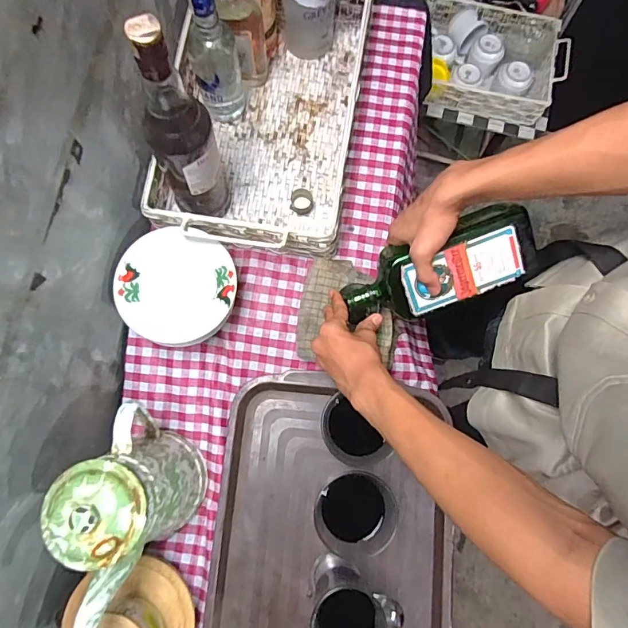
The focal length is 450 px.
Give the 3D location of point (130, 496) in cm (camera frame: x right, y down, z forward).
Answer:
(-17.4, 17.3, 42.2)

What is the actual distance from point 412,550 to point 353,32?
30.49 inches

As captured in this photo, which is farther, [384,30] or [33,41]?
[384,30]

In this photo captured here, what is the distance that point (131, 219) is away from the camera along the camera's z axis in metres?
0.605

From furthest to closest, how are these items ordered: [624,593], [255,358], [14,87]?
[255,358]
[14,87]
[624,593]

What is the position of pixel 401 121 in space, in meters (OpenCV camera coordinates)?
(0.134, -0.296, 0.685)

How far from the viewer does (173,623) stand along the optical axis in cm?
54.2

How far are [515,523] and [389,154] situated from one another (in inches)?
21.15

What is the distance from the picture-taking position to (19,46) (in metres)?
0.366

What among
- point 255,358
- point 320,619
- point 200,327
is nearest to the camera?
point 320,619

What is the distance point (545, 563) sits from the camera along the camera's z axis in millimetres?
269

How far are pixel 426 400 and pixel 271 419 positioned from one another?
216mm

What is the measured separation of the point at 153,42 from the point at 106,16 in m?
0.163

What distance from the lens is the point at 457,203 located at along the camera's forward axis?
46.6cm

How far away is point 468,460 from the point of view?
1.120 ft

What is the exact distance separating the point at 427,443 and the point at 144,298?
1.249 ft

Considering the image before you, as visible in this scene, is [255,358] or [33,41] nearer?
[33,41]

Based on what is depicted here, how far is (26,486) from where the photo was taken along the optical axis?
46.3cm

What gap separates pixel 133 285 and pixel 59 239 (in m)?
0.113

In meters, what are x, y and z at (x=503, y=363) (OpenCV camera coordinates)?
(0.208, 0.054, 0.489)

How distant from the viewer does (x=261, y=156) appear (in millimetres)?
667

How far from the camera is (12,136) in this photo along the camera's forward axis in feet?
1.230

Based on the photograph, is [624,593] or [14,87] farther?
[14,87]
